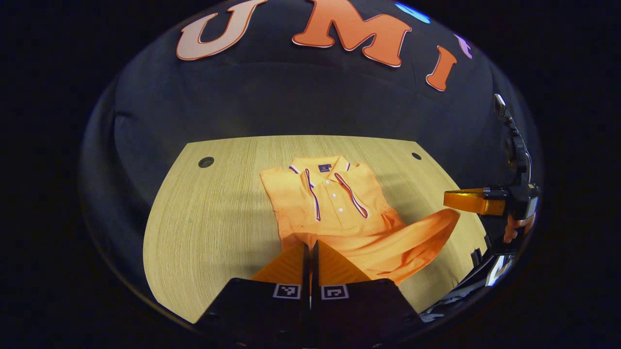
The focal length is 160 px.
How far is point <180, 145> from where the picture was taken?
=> 17.6 inches.
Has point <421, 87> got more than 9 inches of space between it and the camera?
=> Yes.
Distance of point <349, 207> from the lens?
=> 14.0 inches.
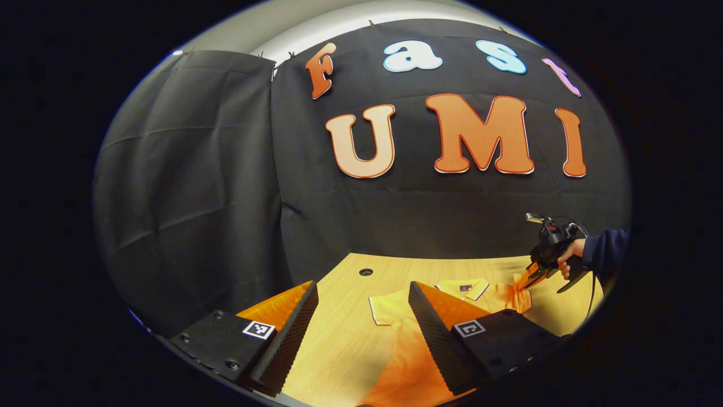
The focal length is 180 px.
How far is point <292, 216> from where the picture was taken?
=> 34.1 inches.
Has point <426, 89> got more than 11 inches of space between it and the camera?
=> Yes.
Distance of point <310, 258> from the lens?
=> 35.2 inches.
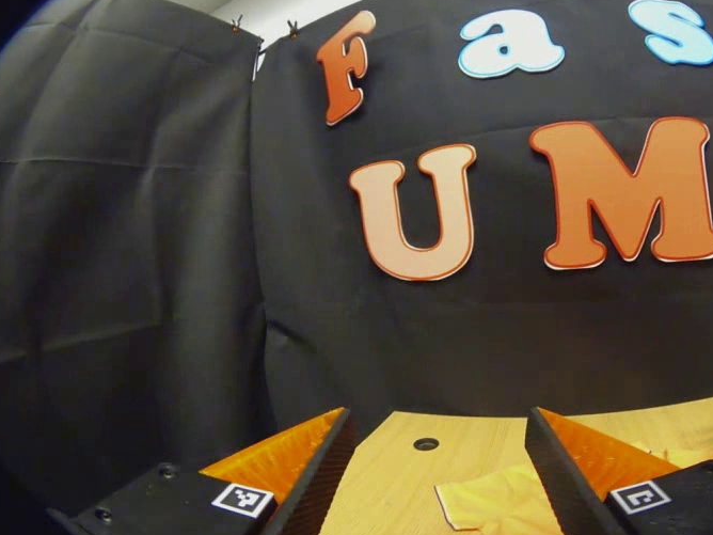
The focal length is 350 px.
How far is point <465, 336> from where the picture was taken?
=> 28.3 inches.
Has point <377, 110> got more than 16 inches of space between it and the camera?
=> Yes.
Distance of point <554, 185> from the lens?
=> 22.7 inches.
